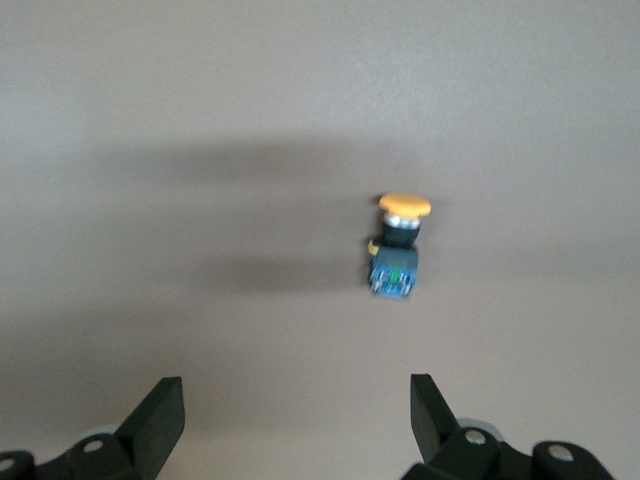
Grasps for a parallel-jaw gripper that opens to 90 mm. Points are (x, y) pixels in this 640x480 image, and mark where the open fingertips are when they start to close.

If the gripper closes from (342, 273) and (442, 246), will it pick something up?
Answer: Yes

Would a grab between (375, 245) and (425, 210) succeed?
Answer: No

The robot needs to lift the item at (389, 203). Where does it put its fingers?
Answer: [[358, 236], [428, 248]]

